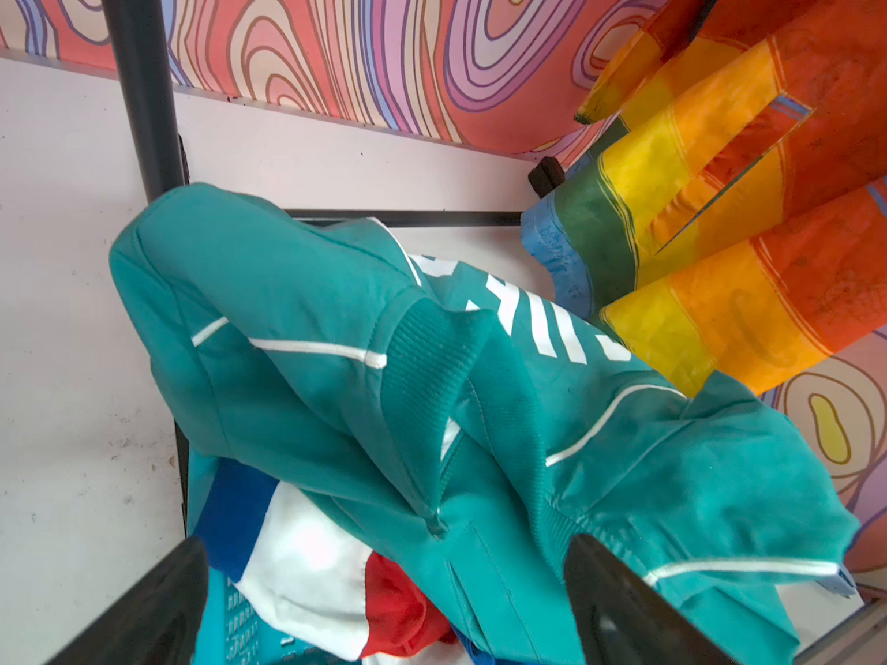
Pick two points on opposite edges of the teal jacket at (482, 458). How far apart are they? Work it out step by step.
Physical size ≈ 29.6 cm
Edges: (122, 300), (773, 587)
Size in pixels = √((773 − 122)² + (587 − 300)²) = 711 px
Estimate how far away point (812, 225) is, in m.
0.25
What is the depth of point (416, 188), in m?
0.55
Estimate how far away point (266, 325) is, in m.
0.14
